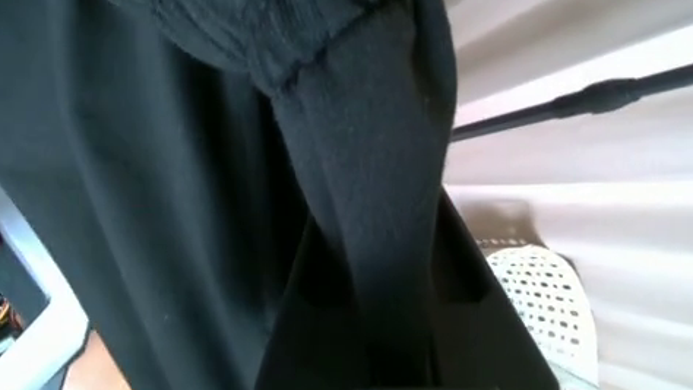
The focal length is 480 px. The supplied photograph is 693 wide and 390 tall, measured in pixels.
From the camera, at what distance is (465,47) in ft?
3.202

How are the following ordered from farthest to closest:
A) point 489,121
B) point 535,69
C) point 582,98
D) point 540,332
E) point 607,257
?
1. point 540,332
2. point 607,257
3. point 535,69
4. point 489,121
5. point 582,98

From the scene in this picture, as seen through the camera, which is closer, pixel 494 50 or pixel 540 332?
pixel 494 50

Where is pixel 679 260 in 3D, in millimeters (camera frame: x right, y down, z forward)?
(588, 116, 838)

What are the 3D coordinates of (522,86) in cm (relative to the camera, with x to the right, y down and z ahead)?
(31.2, -19.2, 83.3)

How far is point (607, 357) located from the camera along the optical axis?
4.042ft

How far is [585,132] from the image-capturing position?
0.851 meters

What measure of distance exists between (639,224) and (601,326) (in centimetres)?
42.4

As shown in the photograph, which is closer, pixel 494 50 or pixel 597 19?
pixel 597 19

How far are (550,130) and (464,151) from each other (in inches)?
11.54

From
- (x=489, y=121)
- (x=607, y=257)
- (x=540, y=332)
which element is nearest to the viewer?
(x=489, y=121)

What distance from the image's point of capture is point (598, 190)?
880 millimetres

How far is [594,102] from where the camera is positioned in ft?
1.633

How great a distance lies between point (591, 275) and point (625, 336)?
0.184 meters

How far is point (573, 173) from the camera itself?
0.891 metres

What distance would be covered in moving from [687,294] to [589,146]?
13.18 inches

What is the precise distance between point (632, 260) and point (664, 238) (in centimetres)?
11.5

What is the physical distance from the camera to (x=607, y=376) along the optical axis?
128.8cm

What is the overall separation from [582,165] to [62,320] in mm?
949

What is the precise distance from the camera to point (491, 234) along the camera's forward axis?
1306 mm

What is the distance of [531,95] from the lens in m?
0.827

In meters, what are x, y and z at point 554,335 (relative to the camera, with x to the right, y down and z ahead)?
(0.555, 0.375, 1.272)
